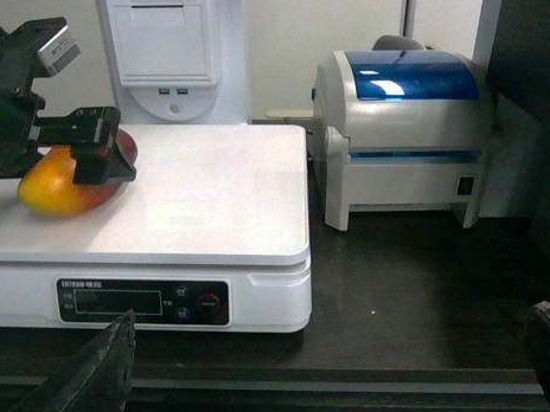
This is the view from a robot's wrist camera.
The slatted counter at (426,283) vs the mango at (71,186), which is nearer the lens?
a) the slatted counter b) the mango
b
